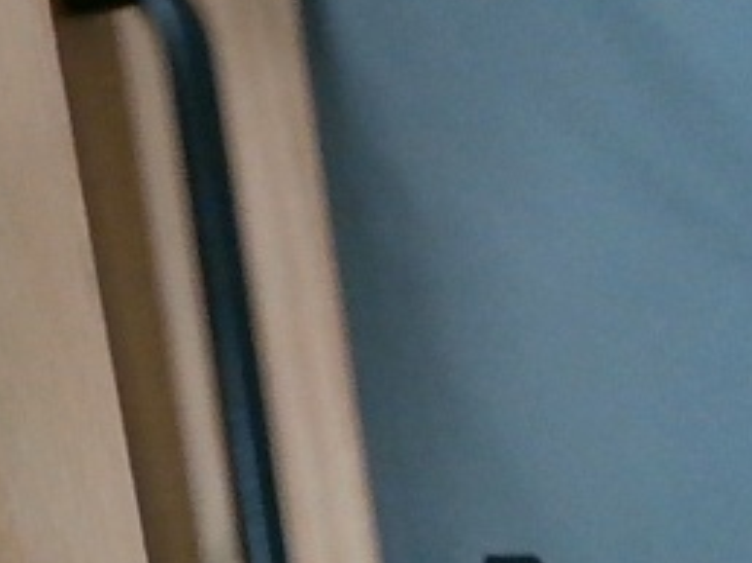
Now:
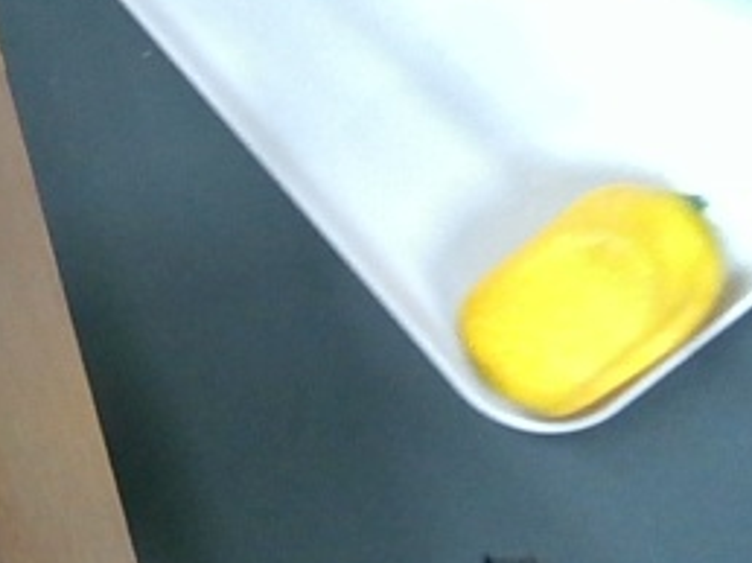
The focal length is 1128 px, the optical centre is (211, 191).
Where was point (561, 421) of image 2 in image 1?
out of view
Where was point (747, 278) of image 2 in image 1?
out of view
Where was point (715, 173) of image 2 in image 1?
out of view
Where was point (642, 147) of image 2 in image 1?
out of view
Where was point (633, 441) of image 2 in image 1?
out of view
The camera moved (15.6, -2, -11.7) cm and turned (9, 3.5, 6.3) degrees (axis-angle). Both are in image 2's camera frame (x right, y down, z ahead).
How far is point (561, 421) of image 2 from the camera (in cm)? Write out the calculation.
In image 1: out of view, so can't triangulate
Depth by eye ≈ 35.8 cm
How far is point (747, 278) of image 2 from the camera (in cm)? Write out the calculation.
In image 1: out of view, so can't triangulate
Depth by eye ≈ 33.3 cm
